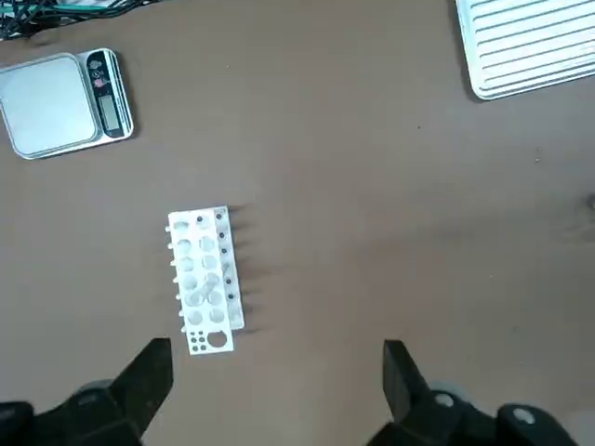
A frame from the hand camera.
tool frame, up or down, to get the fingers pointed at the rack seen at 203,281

down

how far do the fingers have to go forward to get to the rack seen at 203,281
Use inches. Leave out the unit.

15.1

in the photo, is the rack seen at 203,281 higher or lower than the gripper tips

higher

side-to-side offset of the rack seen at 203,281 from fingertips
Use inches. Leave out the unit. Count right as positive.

-5.7

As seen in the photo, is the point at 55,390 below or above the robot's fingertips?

below

